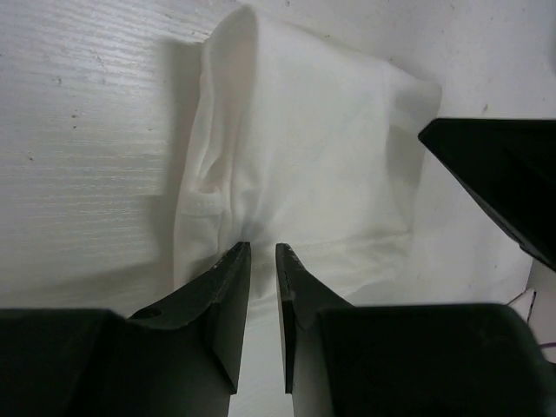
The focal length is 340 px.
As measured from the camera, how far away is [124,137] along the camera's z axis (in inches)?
4.64

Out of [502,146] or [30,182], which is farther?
[502,146]

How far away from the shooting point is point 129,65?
11.4cm

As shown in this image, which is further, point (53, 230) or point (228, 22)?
point (228, 22)

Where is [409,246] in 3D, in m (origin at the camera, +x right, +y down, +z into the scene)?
(0.112, 0.027, 0.274)

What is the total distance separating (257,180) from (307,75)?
5.5 centimetres

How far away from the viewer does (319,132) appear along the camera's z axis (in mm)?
176

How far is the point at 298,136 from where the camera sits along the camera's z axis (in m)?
0.167

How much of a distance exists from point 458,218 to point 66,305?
0.340 meters

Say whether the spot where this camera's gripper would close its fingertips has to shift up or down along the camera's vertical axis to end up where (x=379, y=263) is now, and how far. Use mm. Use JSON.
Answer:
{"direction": "down", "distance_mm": 20}

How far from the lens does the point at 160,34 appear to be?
4.64 inches

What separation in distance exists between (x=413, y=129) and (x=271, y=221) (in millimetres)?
140

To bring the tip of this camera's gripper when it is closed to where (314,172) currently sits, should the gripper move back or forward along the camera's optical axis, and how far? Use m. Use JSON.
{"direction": "forward", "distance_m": 0.033}

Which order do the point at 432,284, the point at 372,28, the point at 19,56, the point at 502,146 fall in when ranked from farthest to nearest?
the point at 432,284 → the point at 372,28 → the point at 502,146 → the point at 19,56

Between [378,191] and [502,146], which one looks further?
[378,191]

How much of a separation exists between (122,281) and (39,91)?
0.227 ft

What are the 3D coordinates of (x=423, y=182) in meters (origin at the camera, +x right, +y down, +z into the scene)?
(0.121, -0.025, 0.269)

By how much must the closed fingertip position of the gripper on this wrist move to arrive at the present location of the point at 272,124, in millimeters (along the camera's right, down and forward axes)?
(5, -56, 3)

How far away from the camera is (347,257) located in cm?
22.1

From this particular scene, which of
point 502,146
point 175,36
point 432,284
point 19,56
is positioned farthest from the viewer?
point 432,284

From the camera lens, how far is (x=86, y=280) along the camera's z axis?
0.120m

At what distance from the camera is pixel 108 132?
11.4 cm

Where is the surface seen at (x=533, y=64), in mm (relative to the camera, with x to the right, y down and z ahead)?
(304, -172, 388)

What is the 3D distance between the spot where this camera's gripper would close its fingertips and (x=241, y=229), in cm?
1.6

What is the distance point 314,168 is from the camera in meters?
0.181

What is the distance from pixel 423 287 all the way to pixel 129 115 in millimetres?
295

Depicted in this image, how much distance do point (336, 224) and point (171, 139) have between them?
11.5cm
